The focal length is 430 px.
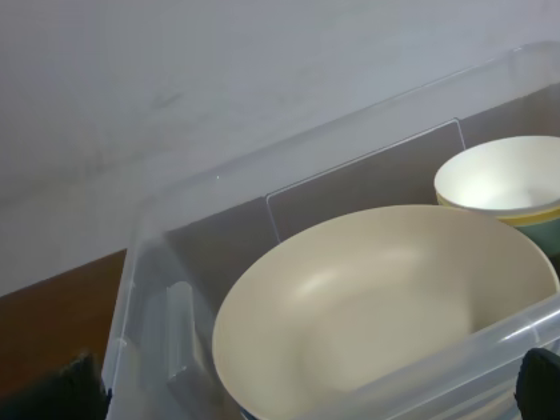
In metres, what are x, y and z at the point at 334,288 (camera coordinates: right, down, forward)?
(0.042, 0.061, 0.333)

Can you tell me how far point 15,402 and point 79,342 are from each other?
1.465ft

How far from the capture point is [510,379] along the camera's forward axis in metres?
0.15

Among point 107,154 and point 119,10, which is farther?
point 107,154

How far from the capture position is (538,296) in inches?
8.94

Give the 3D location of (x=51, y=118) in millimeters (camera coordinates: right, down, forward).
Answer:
(-281, -113, 561)

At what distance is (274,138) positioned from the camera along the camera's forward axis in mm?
606

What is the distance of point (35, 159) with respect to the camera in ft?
1.90

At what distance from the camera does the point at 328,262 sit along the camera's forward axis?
0.34m

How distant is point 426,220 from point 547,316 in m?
0.18

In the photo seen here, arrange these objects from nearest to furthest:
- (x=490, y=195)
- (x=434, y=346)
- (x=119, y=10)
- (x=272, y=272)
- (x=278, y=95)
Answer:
(x=434, y=346) → (x=272, y=272) → (x=490, y=195) → (x=119, y=10) → (x=278, y=95)

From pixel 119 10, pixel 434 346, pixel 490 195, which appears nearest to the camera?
pixel 434 346

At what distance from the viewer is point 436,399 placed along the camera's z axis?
14.3cm

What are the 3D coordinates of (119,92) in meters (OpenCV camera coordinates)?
(-0.198, -0.146, 0.559)

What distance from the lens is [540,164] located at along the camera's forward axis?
1.193 feet

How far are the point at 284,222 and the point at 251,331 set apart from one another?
0.416 ft

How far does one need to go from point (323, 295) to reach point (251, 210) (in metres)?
0.10

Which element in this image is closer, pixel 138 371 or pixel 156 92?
pixel 138 371

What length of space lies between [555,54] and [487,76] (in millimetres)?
59

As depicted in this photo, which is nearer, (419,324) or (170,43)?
(419,324)

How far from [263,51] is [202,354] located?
41.6 centimetres

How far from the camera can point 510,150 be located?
1.228 ft

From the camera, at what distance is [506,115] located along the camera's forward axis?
1.286 ft
